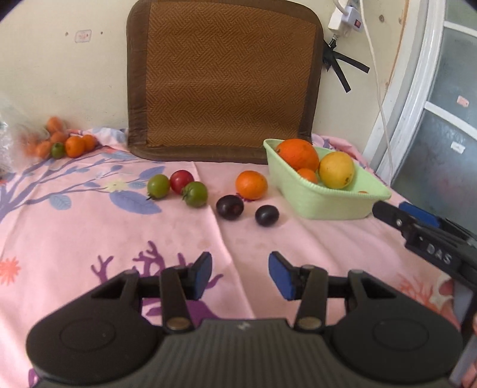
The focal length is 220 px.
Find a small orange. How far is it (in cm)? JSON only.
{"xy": [250, 184], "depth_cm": 26.8}
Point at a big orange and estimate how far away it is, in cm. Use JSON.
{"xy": [297, 152], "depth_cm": 31.5}
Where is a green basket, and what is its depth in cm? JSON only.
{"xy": [313, 201], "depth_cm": 24.7}
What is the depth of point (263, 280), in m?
0.181
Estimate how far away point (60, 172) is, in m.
0.241
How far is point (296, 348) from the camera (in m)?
0.049
